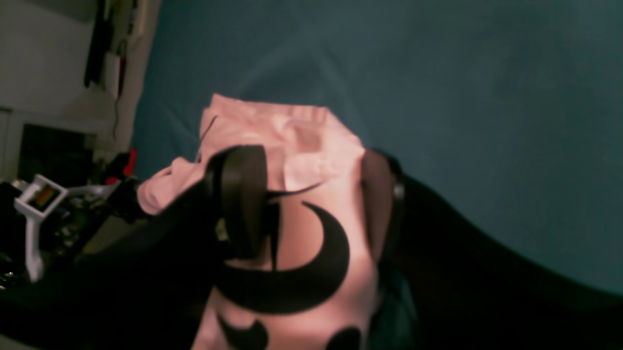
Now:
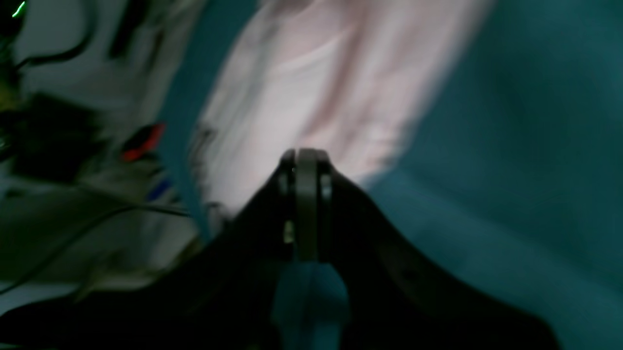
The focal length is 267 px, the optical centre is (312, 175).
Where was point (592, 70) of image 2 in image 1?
[392, 109]
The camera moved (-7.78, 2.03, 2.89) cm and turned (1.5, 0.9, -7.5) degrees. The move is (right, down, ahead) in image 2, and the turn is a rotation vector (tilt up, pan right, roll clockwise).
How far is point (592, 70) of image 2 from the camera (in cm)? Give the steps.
In image 1: (392, 109)
Lens distortion: too large to triangulate
Depth ≈ 11.4 cm
